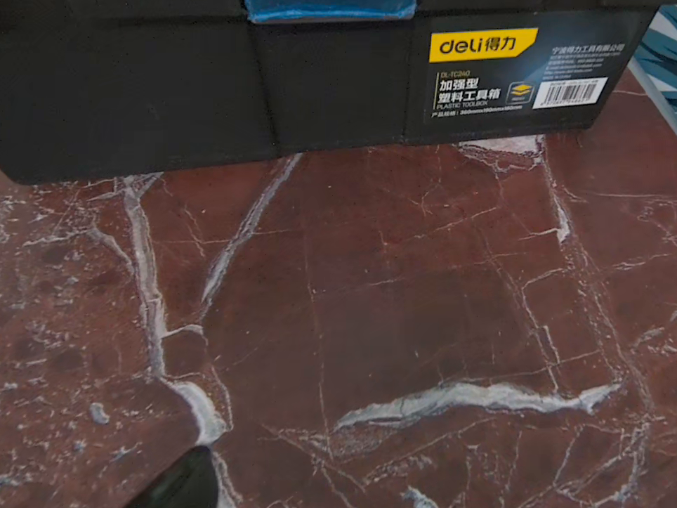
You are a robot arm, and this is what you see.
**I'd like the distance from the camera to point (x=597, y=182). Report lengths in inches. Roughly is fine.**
10 in.

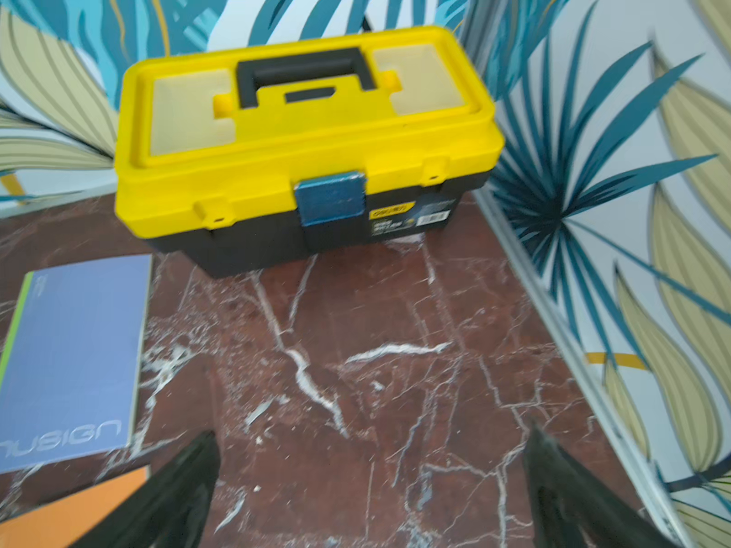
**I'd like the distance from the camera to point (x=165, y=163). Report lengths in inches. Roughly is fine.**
10 in.

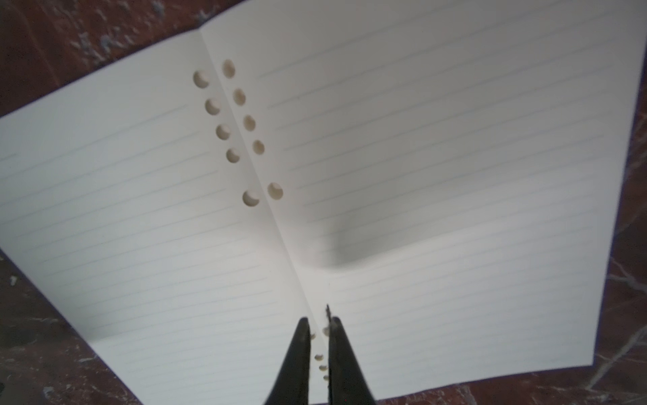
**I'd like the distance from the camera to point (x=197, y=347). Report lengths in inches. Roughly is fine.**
6 in.

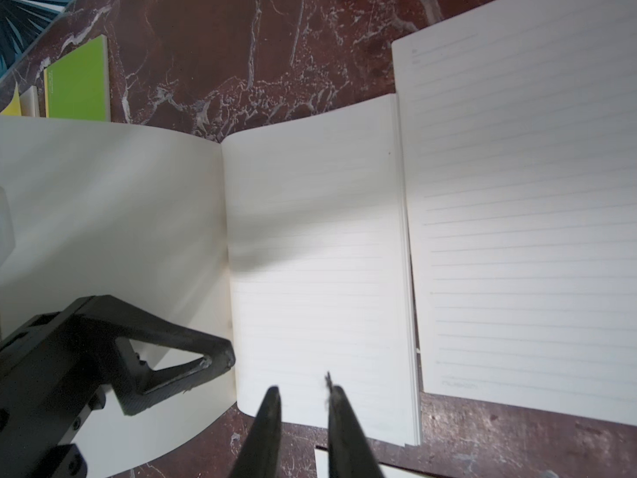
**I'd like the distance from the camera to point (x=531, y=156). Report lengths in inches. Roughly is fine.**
6 in.

